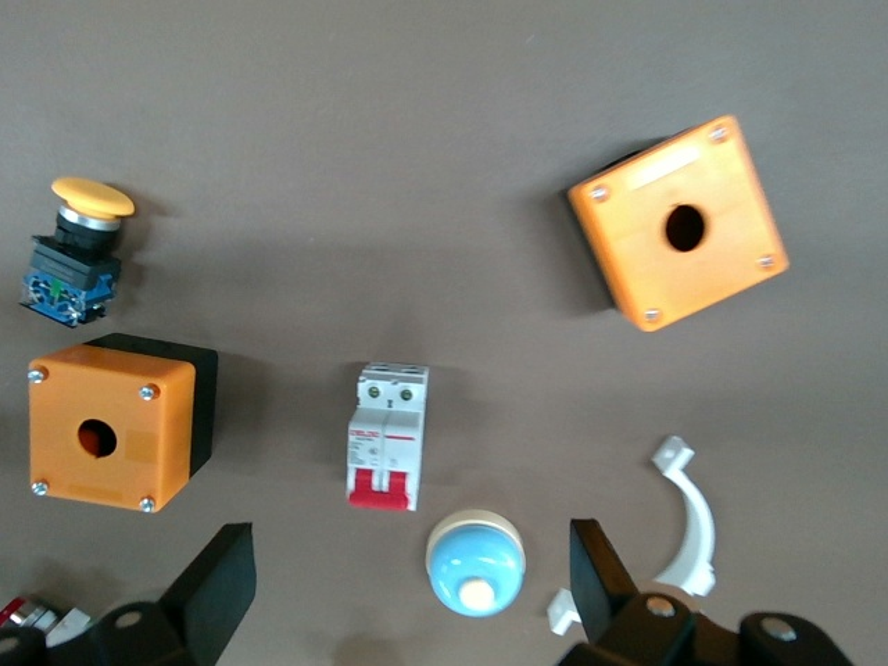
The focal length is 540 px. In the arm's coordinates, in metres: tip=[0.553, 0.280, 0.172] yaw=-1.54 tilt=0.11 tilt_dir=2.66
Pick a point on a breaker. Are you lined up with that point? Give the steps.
Breaker: pixel (386, 426)
Spot straight below the gripper: (442, 372)
Offset right in the image ~ -0.025 m
Offset up in the image ~ -0.011 m
Image right, in the arm's axes = (cos(yaw), sin(yaw)) = (cos(-1.54), sin(-1.54)) = (0.031, -1.000)
Image up, in the arm's axes = (-sin(yaw), cos(yaw)) = (1.000, 0.031)
Move = offset right * image right + offset up * image up = -0.025 * (0.031, -1.000) + (-0.011) * (1.000, 0.031) = (-0.012, 0.025) m
New position = tip + move = (0.553, 0.280) + (-0.012, 0.025) = (0.541, 0.305) m
Length of the move = sqrt((-0.012)**2 + 0.025**2) = 0.028 m
Lined up (within 0.02 m)? 0.028 >= 0.02, so no
